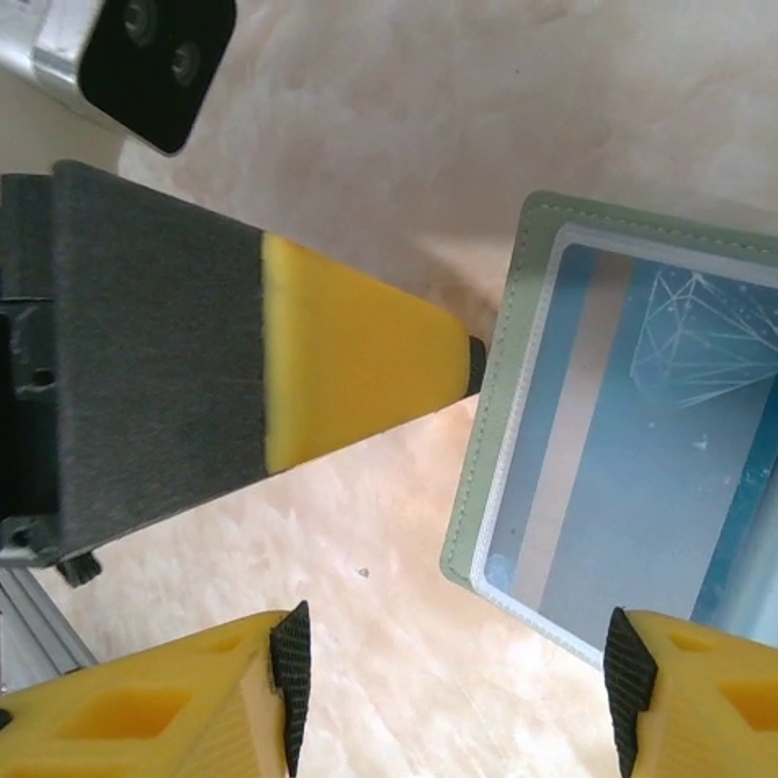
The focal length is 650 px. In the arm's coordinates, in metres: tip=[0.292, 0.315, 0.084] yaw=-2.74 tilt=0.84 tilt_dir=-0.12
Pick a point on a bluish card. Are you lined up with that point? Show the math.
Bluish card: pixel (666, 409)
Going straight down, the gripper lands at: (651, 549)
Gap right in the picture ~ 0.003 m
Gap up in the picture ~ 0.029 m
Picture right, in the arm's axes = (cos(yaw), sin(yaw)) = (cos(-2.74), sin(-2.74)) = (-0.920, -0.391)
Picture up, in the arm's axes = (-sin(yaw), cos(yaw)) = (0.391, -0.920)
Move = gap right * picture right + gap up * picture up = 0.003 * (-0.920, -0.391) + 0.029 * (0.391, -0.920) = (0.009, -0.028) m
Target = tip + move = (0.292, 0.315) + (0.009, -0.028) = (0.301, 0.287) m
Length of the move = sqrt(0.009**2 + (-0.028)**2) = 0.029 m
Lined up (within 0.02 m)? 0.029 >= 0.02, so no
